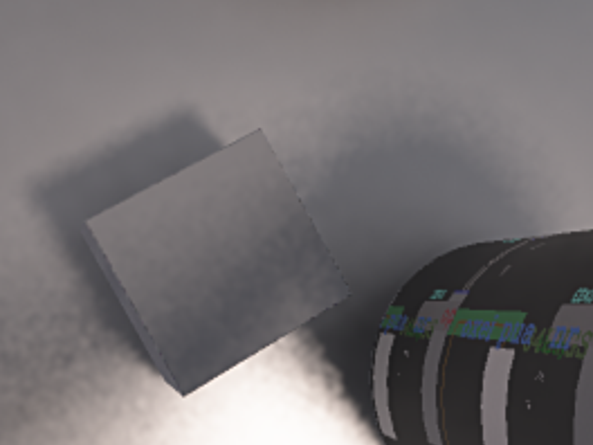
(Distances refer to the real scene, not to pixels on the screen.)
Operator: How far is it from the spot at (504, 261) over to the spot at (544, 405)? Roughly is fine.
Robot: ~2 inches
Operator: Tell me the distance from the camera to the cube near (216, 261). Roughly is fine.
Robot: ~8 inches
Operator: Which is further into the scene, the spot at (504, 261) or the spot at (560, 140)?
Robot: The spot at (560, 140)
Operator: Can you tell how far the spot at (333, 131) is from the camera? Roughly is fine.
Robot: ~10 inches
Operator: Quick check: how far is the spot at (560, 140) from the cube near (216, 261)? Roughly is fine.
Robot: ~4 inches
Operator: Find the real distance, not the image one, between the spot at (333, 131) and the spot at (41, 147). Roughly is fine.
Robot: ~3 inches
